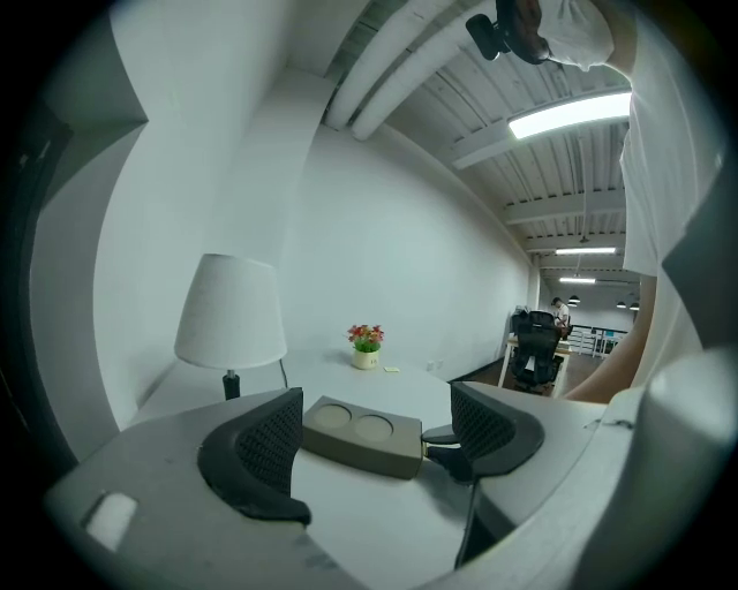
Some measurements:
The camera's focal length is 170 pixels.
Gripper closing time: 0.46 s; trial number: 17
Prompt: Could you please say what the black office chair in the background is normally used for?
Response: It is normally used for sitting on, often at a desk.

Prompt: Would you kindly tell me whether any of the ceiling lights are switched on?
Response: Yes, the ceiling lights are switched on.

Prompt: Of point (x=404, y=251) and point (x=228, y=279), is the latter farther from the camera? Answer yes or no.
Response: No.

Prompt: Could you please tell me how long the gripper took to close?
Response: 0.46 s

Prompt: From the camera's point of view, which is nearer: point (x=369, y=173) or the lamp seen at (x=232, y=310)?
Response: The lamp seen at (x=232, y=310).

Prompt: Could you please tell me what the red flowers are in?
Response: A small pale yellow pot

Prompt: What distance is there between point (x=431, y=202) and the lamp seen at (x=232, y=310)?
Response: 1.88 m.

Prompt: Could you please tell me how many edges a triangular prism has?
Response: Nine edges

